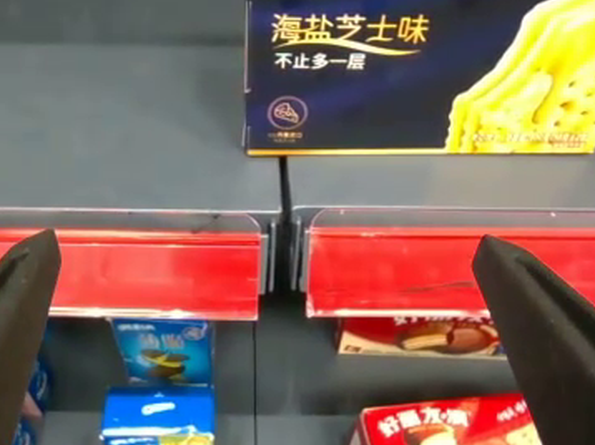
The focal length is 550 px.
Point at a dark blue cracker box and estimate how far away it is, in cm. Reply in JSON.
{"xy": [158, 424], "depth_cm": 46.5}
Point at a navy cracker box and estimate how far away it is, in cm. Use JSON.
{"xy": [424, 60], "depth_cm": 21.2}
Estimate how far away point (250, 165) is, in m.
0.248
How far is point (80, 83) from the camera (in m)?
0.290
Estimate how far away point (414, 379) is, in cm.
60.6
